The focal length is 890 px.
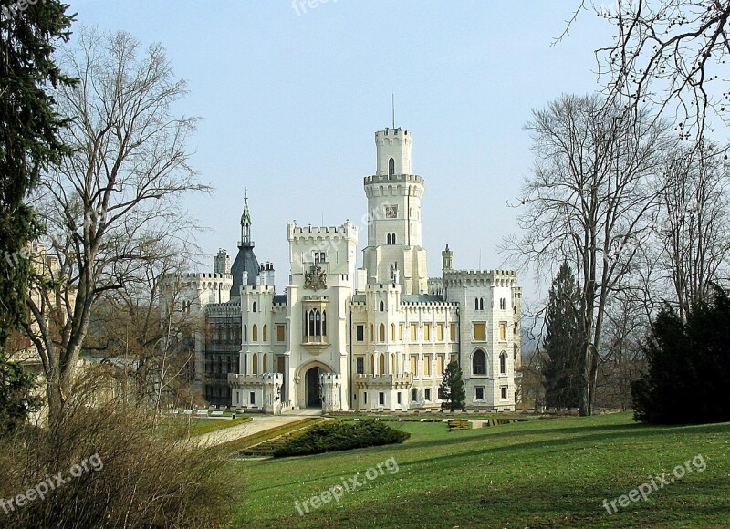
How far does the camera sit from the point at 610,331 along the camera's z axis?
4741 centimetres

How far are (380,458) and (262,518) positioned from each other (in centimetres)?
757

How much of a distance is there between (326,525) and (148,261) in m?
11.0

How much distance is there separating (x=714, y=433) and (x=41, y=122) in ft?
45.6

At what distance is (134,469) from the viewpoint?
12.0m

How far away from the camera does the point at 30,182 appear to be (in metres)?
16.1

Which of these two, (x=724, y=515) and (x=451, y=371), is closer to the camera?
(x=724, y=515)

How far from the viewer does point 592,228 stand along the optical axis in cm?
2852

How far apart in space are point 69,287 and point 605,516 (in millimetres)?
15197

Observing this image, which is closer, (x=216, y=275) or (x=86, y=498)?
(x=86, y=498)

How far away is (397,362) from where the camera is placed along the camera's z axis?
62.5m

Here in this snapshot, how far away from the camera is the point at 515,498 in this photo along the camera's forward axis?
41.3ft

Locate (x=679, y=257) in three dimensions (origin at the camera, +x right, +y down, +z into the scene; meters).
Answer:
(11.19, -0.24, 31.72)

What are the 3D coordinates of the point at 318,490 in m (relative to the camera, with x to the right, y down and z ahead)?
(-0.86, 4.15, 16.38)

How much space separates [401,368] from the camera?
6244 centimetres

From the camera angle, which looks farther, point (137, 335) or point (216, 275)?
point (216, 275)

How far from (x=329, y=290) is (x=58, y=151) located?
45.3m

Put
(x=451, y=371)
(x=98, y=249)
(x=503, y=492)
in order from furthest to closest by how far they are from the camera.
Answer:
(x=451, y=371), (x=98, y=249), (x=503, y=492)

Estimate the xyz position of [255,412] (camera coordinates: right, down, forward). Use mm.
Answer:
(-7162, 9658, 58062)

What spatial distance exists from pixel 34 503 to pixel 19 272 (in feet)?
17.4

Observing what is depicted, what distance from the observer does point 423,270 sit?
7294 centimetres

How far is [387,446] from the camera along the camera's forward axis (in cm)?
2736

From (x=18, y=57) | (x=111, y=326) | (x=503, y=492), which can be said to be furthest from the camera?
(x=111, y=326)
